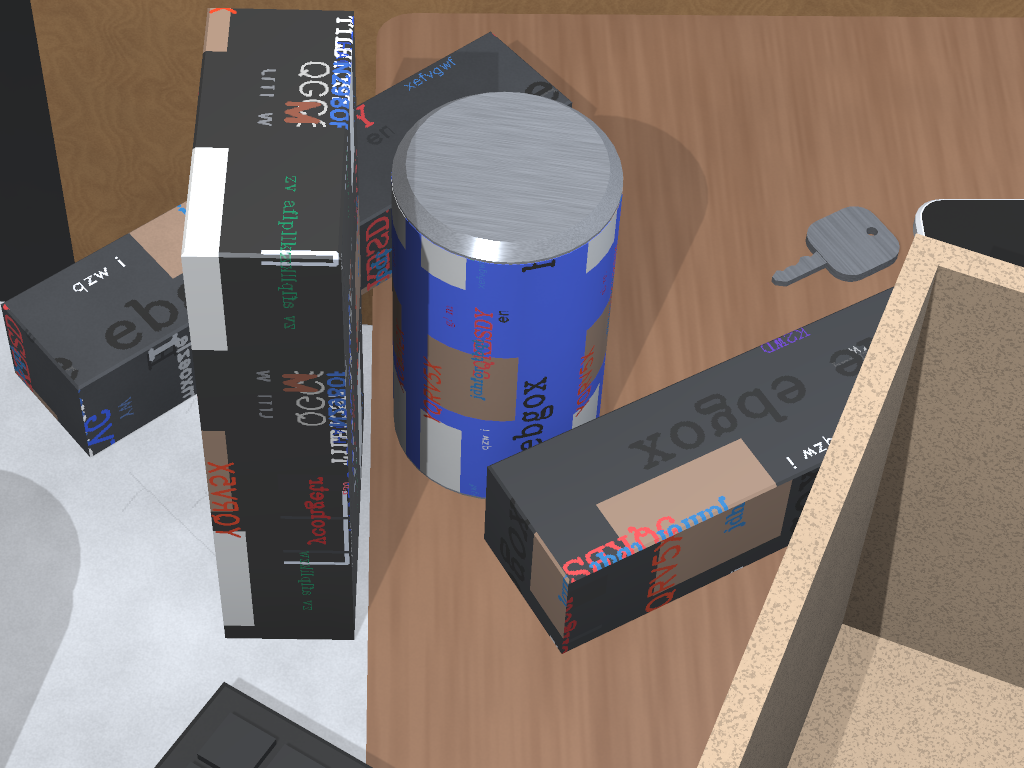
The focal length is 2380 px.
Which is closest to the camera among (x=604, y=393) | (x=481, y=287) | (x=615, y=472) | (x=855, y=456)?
(x=855, y=456)

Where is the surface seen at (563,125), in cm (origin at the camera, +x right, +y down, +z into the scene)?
(1.5, -7.4, 68.5)

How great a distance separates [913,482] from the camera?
2.167 ft

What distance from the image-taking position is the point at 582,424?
722 millimetres

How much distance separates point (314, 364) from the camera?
0.61 metres

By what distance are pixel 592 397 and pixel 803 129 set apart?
0.18 metres

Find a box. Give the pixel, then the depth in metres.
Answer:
(675,481), 0.710 metres

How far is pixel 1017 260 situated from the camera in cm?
81.1

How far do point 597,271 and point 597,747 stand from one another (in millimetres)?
140

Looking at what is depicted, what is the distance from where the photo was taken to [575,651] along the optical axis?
719 millimetres

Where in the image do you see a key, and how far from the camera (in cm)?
[844,248], 81.7 cm

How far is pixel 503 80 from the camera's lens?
0.82m

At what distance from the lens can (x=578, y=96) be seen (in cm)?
86.3

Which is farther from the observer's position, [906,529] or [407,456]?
[407,456]

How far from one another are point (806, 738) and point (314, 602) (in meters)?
0.15

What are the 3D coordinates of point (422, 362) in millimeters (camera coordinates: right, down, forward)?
(-27, -6, 708)

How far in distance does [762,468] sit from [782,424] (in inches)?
0.71

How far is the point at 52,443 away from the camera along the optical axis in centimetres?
76.0

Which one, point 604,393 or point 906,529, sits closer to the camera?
point 906,529
